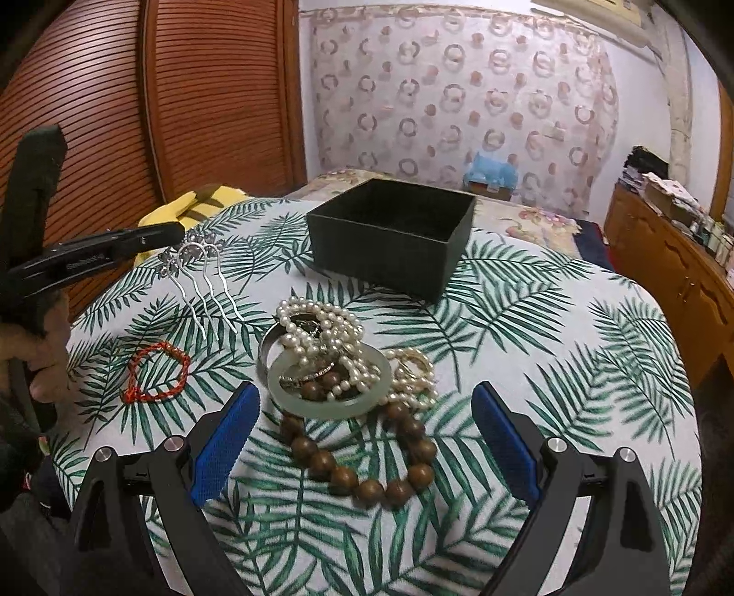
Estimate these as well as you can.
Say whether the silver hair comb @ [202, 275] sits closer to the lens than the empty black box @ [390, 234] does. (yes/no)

no

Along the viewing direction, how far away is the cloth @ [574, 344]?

It's roughly 0.186 m from the lens.

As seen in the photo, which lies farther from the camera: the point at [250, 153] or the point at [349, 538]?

The more distant is the point at [250, 153].

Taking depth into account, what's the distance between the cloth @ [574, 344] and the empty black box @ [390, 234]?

Around 0.176 m.

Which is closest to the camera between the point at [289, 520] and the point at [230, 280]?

The point at [289, 520] sits closer.

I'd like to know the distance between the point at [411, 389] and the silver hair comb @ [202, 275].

That's roughly 0.251 m.

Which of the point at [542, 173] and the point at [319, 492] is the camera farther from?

The point at [542, 173], I'd say.

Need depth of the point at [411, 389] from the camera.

Close to 0.165 m.

